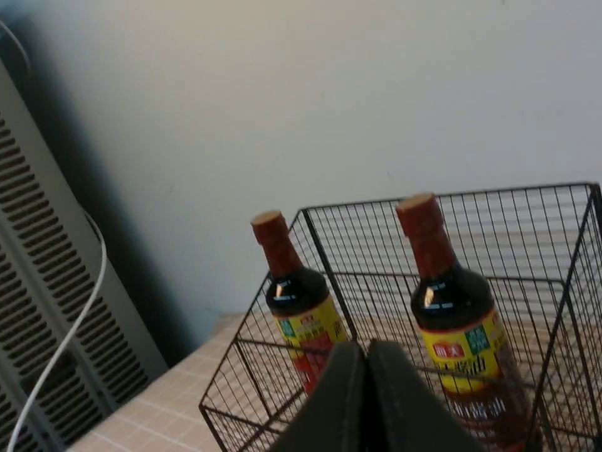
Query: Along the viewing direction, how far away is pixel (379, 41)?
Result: 64.0 cm
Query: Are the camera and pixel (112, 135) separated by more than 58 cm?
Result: yes
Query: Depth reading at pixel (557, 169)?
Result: 59.8 cm
